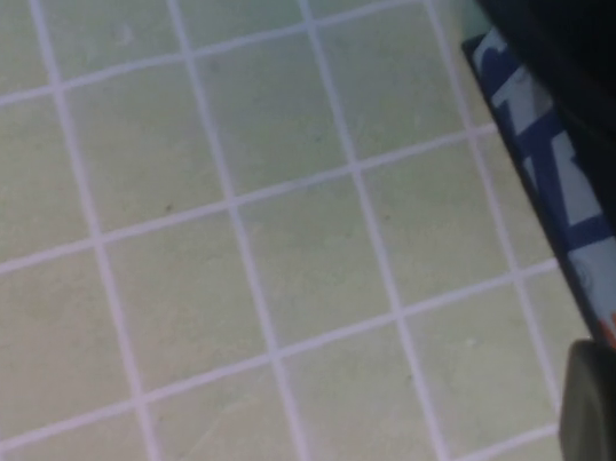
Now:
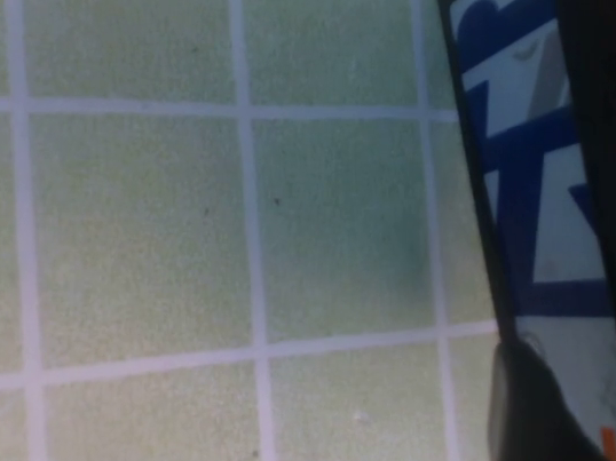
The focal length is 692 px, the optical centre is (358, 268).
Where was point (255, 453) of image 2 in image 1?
[409, 377]
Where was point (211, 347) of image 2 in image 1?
[367, 317]
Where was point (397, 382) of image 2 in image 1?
[492, 315]
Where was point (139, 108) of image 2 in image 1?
[291, 184]
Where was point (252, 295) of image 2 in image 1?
[384, 280]
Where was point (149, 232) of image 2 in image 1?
[314, 257]
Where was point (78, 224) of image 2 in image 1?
[275, 262]
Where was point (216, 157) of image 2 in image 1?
[342, 201]
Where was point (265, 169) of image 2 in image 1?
[373, 200]
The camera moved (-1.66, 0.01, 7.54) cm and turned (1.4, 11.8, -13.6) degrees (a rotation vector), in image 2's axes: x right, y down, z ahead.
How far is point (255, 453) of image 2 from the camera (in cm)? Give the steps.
Same point in image 1: (409, 377)
Lens distortion: small
With the camera's turn undone = (409, 377) rotated by (-1.4, -11.8, 13.6) degrees = (237, 388)
Disparity in y = 388 - 453 = -65 px
Pixels from centre = 388 - 268 = 120 px
Depth = (focal length * move down - pixels from centre * move ahead) / disparity = (692 * 0.01 - 120 * 7.54) / (-65) = (6.92 - 904.8) / (-65) = -897.88 / (-65) = 13.8 cm
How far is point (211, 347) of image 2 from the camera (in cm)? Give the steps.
Same point in image 1: (367, 317)
Lens distortion: small
With the camera's turn undone = (367, 317) rotated by (-1.4, -11.8, 13.6) degrees = (210, 319)
Disparity in y = 319 - 347 = -28 px
Pixels from centre = 319 - 268 = 51 px
Depth = (focal length * move down - pixels from centre * move ahead) / disparity = (692 * 0.01 - 51 * 7.54) / (-28) = (6.92 - 384.54) / (-28) = -377.62 / (-28) = 13.5 cm
